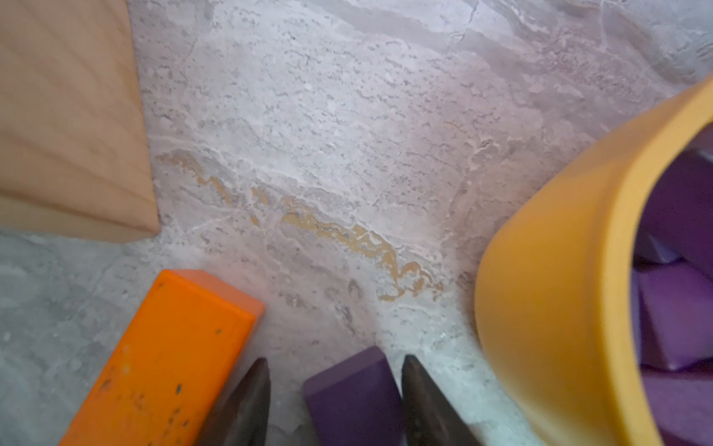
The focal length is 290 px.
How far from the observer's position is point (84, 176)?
6.7 cm

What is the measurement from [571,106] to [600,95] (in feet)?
0.065

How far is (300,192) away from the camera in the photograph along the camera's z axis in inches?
4.57

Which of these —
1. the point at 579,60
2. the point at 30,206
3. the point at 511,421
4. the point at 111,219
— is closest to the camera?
the point at 30,206

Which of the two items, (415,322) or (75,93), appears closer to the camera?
(75,93)

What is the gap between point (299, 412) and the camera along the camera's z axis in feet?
0.345

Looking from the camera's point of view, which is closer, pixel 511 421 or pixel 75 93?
pixel 75 93

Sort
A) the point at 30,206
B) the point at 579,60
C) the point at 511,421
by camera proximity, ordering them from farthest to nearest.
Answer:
the point at 579,60
the point at 511,421
the point at 30,206

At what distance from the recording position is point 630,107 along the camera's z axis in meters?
0.156

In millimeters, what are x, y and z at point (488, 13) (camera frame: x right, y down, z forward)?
(68, -101, 148)

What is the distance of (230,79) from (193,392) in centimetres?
10.8

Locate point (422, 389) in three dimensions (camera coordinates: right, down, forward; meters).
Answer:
(0.017, 0.042, 0.081)

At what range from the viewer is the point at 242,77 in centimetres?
11.8

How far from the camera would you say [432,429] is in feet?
0.230

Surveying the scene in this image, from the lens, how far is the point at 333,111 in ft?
0.407

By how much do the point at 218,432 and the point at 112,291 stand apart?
2.67 inches

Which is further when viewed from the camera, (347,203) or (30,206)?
(347,203)

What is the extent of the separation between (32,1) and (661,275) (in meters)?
0.192

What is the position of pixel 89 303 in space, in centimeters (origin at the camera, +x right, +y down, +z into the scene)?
(-9.4, 2.6, 9.6)

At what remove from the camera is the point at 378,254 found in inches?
4.68

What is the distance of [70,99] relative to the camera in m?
0.066

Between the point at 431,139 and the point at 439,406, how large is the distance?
97mm

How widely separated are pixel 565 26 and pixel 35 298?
0.860ft
